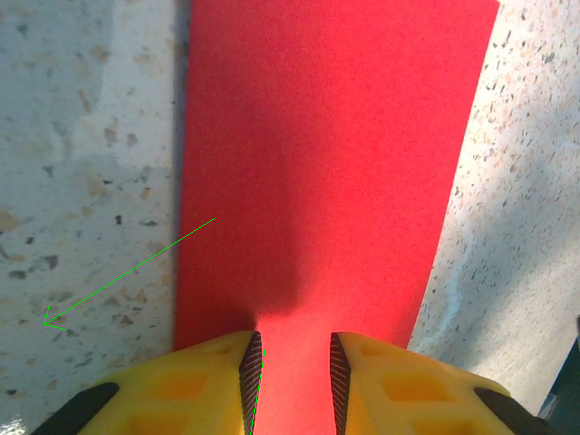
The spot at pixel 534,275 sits 235 mm from the camera.
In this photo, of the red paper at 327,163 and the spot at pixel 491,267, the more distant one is the spot at pixel 491,267.
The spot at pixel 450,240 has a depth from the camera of 141 mm.
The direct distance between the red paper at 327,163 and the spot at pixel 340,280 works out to 37 mm.
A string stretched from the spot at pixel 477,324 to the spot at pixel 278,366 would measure 148 mm.
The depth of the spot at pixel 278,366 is 101 mm.
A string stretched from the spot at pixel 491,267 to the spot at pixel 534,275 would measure 83 mm.
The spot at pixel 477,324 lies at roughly 199 mm from the camera.
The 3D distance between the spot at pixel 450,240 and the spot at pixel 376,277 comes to 46 mm.
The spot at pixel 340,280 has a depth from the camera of 104 mm.
